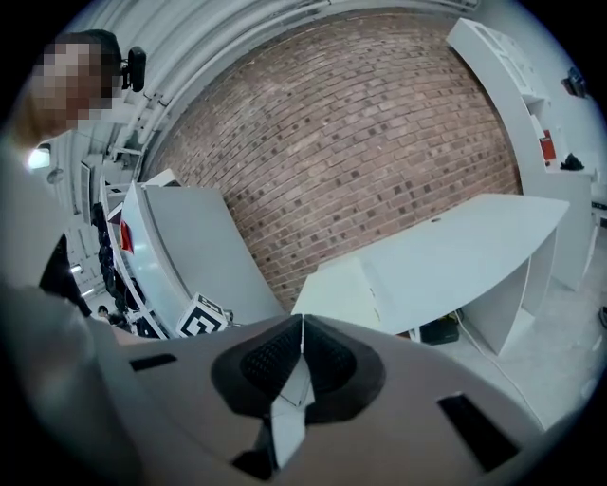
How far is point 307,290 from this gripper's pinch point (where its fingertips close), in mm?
421

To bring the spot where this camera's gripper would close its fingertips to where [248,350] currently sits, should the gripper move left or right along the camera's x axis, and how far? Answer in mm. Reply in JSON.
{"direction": "left", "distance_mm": 19}

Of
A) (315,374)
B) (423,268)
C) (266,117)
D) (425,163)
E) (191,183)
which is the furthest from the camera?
(191,183)

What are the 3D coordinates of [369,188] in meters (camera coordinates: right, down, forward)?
(0.350, -0.295, 0.717)

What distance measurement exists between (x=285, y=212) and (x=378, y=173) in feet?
1.894

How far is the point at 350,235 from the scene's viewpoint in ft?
2.653

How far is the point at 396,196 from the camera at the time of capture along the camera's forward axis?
69.2cm

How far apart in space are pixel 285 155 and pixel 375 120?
1.822 feet

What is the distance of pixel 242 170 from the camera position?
843 millimetres

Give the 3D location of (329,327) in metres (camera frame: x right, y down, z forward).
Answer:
(0.016, 0.055, 0.084)

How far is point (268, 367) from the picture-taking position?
6.6cm

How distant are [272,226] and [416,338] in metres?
0.886

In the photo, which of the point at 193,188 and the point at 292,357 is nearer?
the point at 292,357

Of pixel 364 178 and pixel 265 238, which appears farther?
pixel 265 238

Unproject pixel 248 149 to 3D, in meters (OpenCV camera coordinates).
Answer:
(-0.371, -0.603, 0.798)

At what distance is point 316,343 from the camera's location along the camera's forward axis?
8.6cm

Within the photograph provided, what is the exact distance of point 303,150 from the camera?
0.735m

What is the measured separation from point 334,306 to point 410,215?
0.699 metres

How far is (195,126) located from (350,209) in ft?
4.621

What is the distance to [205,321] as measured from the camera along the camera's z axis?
0.177 m

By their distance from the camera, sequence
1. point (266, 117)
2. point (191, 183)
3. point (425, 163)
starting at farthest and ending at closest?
point (191, 183) > point (266, 117) > point (425, 163)

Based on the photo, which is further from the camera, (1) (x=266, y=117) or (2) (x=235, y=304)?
(1) (x=266, y=117)

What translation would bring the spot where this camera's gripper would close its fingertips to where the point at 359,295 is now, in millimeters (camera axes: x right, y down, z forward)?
(149, 86, 241)

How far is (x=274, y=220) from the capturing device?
88.8 cm

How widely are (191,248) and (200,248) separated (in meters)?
0.050

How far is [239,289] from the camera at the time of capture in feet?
2.347

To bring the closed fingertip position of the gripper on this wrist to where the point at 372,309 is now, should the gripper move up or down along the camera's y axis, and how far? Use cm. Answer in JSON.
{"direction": "down", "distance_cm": 9.3}
